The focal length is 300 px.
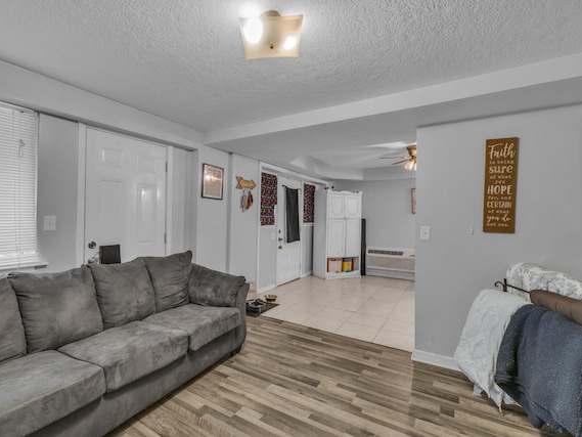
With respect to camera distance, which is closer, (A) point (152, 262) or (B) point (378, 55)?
(B) point (378, 55)

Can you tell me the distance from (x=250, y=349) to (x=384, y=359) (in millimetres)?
1272

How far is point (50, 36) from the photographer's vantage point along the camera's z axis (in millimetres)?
1731

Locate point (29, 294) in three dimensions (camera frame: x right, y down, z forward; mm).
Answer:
(-1656, 478, 1784)

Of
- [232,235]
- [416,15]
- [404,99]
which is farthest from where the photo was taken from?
[232,235]

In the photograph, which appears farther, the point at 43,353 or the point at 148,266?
the point at 148,266

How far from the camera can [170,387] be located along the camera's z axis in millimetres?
2046

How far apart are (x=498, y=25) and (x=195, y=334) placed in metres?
2.71

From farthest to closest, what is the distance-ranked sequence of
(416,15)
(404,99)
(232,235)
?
(232,235) → (404,99) → (416,15)

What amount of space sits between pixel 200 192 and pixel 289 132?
4.49 feet

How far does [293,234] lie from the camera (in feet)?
19.1

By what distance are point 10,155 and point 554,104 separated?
425 centimetres

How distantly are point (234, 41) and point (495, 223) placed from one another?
8.16 ft

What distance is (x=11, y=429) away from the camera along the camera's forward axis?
3.97 ft

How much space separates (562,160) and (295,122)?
2.22 m

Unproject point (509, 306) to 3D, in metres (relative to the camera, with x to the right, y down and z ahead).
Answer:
(1.40, 0.57, 1.97)

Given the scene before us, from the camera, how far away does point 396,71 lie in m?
2.18

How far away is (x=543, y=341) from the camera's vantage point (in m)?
1.57

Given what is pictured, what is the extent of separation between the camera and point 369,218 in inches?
288

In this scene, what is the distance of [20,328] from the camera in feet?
5.57

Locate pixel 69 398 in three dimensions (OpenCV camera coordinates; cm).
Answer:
(-111, 90, 142)

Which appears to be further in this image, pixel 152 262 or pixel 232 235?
pixel 232 235

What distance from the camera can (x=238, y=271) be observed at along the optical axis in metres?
4.30
